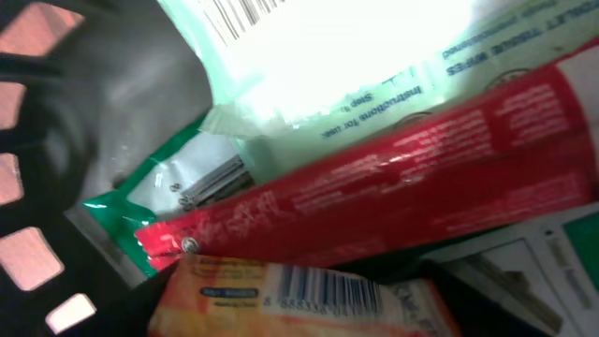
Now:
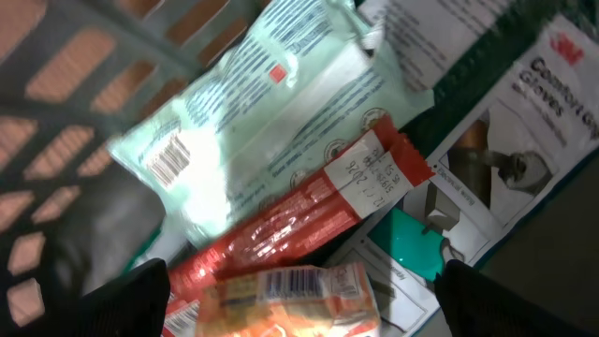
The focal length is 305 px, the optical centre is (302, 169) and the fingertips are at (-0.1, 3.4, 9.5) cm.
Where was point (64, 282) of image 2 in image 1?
[57, 163]
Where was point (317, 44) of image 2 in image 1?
out of view
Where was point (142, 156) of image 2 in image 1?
out of view
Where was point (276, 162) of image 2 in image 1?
[469, 42]
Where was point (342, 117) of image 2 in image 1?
out of view
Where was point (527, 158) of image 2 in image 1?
out of view
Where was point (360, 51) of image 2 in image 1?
out of view
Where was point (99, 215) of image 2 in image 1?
[114, 79]
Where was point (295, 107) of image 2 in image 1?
out of view
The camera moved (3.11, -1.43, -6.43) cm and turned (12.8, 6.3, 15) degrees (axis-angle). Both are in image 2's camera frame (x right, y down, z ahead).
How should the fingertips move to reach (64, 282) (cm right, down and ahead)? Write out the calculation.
Same point in image 1: (57, 163)
Lens distortion: small
Without the rotation = (57, 163) rotated by (-12.8, -6.3, -15) degrees = (0, 314)
Disparity in x = 0 - 64 = -64 px
Pixels from centre = 0 - 302 = -302 px
Depth = (focal length * move right - pixels from centre * move ahead) / disparity = (305 * 3.11 - (-302) * (-6.43)) / (-64) = (948.55 - 1941.86) / (-64) = -993.31 / (-64) = 15.5 cm
Right of the camera ≈ -12.3 cm
Down from the camera ≈ 5.8 cm
Offset = (right, down, depth) - fingertips = (-12.3, 5.8, 15.5) - (-0.1, 3.4, 9.5) = (-12.2, 2.4, 6.0) cm
Would closing now pinch that exact spot? no
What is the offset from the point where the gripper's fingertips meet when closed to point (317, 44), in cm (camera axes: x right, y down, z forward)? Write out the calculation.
Same point in image 1: out of view, so can't triangulate
Depth by eye ≈ 11.9 cm
Right of the camera = (x - centre x) * depth / focal length = (317 - 302) * 11.9 / 305 = 0.6 cm
Down from the camera = (y - centre y) * depth / focal length = (44 - 169) * 11.9 / 305 = -4.9 cm
Offset = (right, down, depth) - fingertips = (0.6, -4.9, 11.9) - (-0.1, 3.4, 9.5) = (0.7, -8.3, 2.4) cm
Would closing now pinch that exact spot? no
